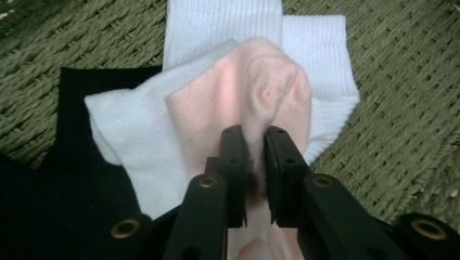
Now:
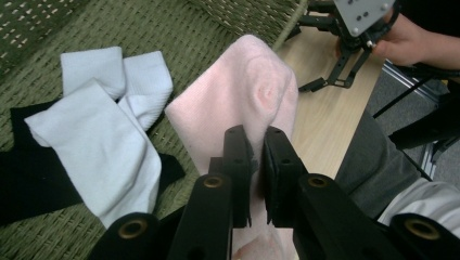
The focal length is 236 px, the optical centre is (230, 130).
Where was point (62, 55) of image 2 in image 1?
out of view
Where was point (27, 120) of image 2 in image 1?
[90, 103]
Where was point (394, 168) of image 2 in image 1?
out of view
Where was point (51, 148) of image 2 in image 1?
[123, 172]
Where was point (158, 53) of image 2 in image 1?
[342, 22]
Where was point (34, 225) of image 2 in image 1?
out of view
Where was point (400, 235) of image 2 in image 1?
on the gripper
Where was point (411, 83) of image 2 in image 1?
out of view
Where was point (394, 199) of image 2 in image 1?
out of view
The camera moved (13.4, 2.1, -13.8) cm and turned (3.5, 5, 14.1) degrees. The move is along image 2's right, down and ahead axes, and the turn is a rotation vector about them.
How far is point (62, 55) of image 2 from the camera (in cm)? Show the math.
In image 1: out of view, so can't triangulate
Estimated depth ≈ 27.8 cm
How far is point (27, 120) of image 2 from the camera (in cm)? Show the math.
In image 1: (90, 103)
Lens distortion: small
With the camera's turn undone = (90, 103) rotated by (-3.5, -5, -14.1) degrees = (60, 156)
Parallax in y = 156 - 120 = 36 px
Pixels from centre = 156 - 130 = 26 px
Depth = (focal length * move down - pixels from centre * move ahead) / parallax = (236 * 2.1 - 26 * (-13.8)) / 36 = (495.6 - (-358.8)) / 36 = 854.4 / 36 = 23.7 cm
